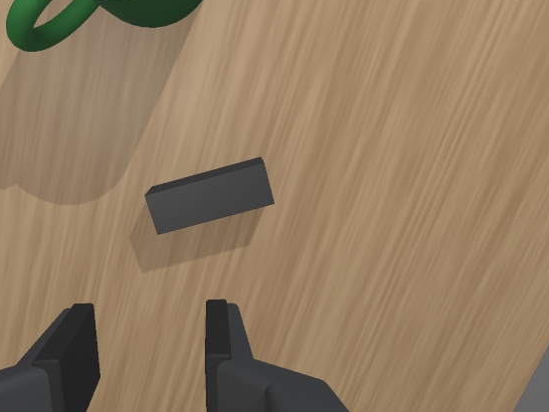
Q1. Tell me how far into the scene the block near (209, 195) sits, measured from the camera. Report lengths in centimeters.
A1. 22.9 cm.

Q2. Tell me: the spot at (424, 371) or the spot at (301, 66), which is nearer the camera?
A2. The spot at (301, 66).

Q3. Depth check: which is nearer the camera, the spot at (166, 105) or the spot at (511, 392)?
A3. The spot at (166, 105).

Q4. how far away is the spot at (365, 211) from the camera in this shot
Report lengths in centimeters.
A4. 26.5 cm.

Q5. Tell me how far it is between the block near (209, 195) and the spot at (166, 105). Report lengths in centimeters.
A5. 5.6 cm.

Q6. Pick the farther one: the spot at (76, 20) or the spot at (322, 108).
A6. The spot at (322, 108).

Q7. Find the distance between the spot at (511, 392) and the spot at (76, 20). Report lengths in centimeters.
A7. 34.3 cm.

